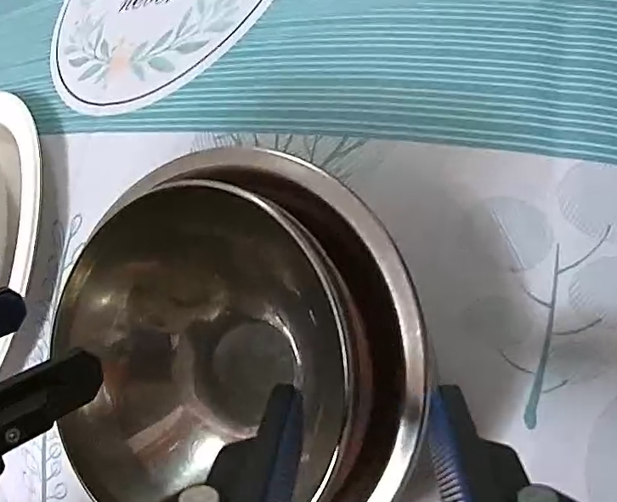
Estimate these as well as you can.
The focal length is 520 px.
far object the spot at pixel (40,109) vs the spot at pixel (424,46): The spot at pixel (40,109)
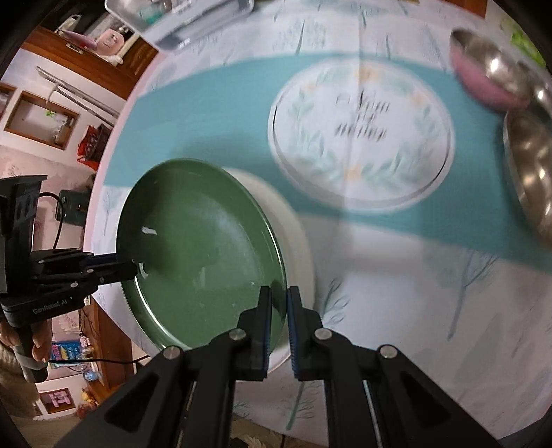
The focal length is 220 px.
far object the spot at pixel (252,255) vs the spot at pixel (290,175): The spot at pixel (290,175)
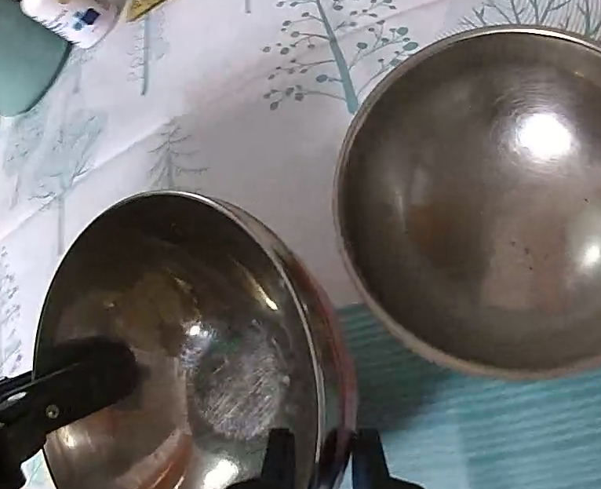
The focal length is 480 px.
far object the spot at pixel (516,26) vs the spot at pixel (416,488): The spot at pixel (516,26)
